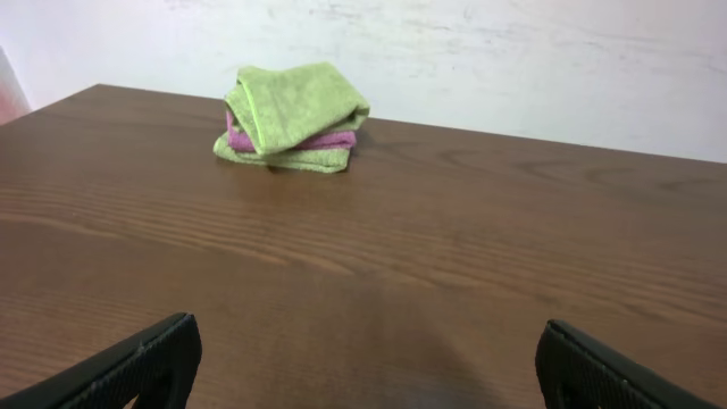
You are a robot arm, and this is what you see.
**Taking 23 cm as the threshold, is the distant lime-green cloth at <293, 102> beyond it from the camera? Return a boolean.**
true

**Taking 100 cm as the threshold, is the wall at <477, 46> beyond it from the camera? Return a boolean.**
false

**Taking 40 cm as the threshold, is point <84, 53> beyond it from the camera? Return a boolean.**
true

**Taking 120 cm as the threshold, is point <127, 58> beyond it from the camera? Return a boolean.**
false

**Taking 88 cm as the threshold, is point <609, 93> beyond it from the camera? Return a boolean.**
false

